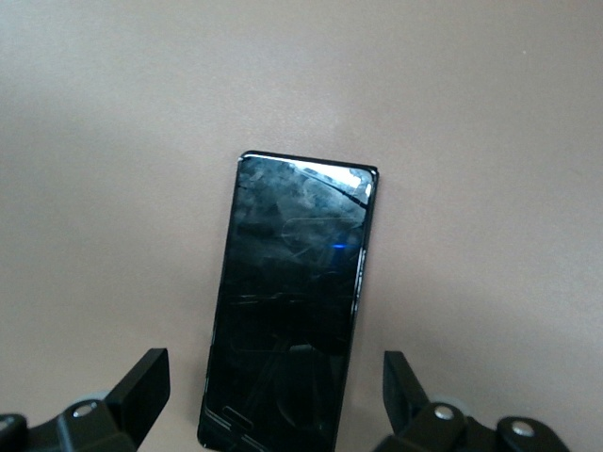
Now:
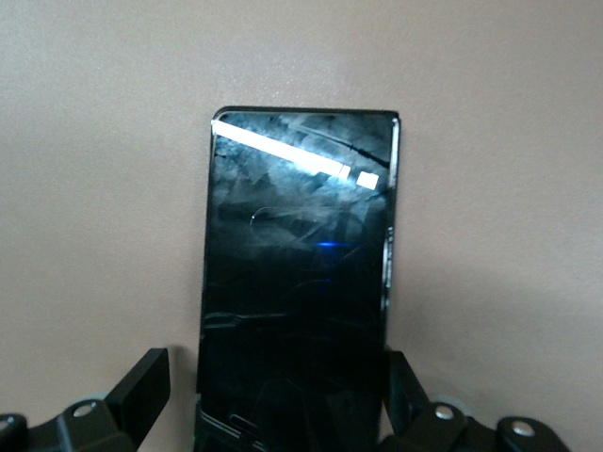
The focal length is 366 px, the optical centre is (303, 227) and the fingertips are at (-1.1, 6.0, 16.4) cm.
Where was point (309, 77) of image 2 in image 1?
[314, 132]
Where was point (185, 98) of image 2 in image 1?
[218, 138]
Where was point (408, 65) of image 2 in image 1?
[390, 131]
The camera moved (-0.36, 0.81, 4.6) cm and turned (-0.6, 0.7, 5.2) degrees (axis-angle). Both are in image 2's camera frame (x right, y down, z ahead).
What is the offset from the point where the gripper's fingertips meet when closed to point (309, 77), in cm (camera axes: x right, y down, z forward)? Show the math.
In image 1: (314, 132)
Lens distortion: small
Without the rotation = (314, 132) rotated by (0.6, -0.7, -5.2) degrees = (301, 128)
Parallax in y = 128 - 77 = 51 px
Pixels from centre = 128 - 227 = -99 px
Depth = (focal length * move down - pixels from centre * move ahead) / parallax = (366 * 0.81 - (-99) * 4.6) / 51 = (296.46 - (-455.4)) / 51 = 751.86 / 51 = 14.7 cm
Right of the camera = (x - centre x) * depth / focal length = (309 - 303) * 14.7 / 366 = 0.2 cm
Down from the camera = (y - centre y) * depth / focal length = (77 - 227) * 14.7 / 366 = -6.0 cm
From the fingertips = (right, down, depth) - fingertips = (0.2, -6.0, 14.7) - (-1.1, 6.0, 16.4) = (1.3, -12.0, -1.7) cm
Between the fingers? no
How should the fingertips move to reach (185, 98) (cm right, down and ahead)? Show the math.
In image 1: (218, 138)
Lens distortion: small
Without the rotation = (218, 138) rotated by (0.6, -0.7, -5.2) degrees = (205, 142)
Parallax in y = 142 - 98 = 44 px
Pixels from centre = 142 - 227 = -85 px
Depth = (focal length * move down - pixels from centre * move ahead) / parallax = (366 * 0.81 - (-85) * 4.6) / 44 = (296.46 - (-391)) / 44 = 687.46 / 44 = 15.6 cm
Right of the camera = (x - centre x) * depth / focal length = (185 - 303) * 15.6 / 366 = -5.0 cm
Down from the camera = (y - centre y) * depth / focal length = (98 - 227) * 15.6 / 366 = -5.5 cm
From the fingertips = (right, down, depth) - fingertips = (-5.0, -5.5, 15.6) - (-1.1, 6.0, 16.4) = (-3.9, -11.5, -0.8) cm
Between the fingers? no
